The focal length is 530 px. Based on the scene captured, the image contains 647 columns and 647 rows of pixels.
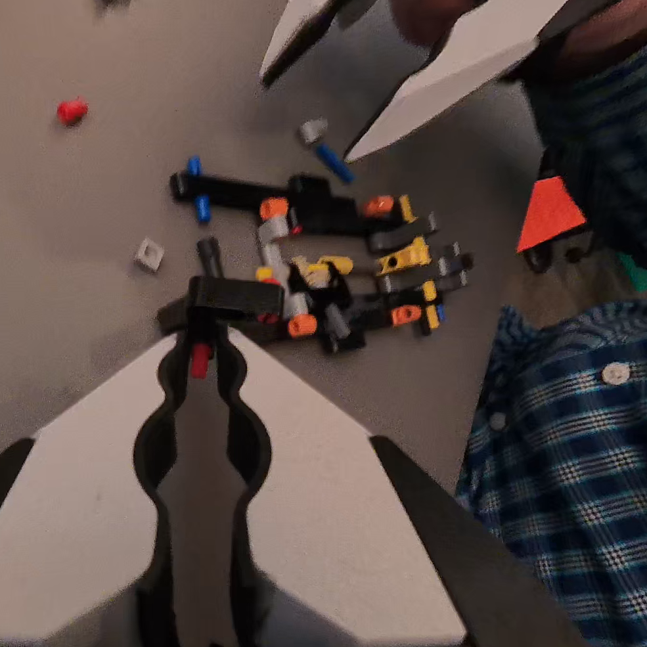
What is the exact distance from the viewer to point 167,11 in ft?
0.715

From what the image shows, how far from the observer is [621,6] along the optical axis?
0.977 feet

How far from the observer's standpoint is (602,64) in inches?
13.70

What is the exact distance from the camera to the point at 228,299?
12.4 cm

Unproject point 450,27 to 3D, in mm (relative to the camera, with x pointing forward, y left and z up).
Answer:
(196, -35, 90)

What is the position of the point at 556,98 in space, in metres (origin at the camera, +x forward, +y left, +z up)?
(0.369, -0.125, 0.124)

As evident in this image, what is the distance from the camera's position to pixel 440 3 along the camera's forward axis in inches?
10.01

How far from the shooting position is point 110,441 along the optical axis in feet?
0.280

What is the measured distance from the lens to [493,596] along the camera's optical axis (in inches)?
2.77

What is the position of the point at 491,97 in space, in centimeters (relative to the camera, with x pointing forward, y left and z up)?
(44.6, -10.9, 15.6)

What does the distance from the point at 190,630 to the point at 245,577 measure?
4.66 inches

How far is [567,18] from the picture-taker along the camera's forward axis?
0.654ft

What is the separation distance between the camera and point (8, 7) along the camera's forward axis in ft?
0.538
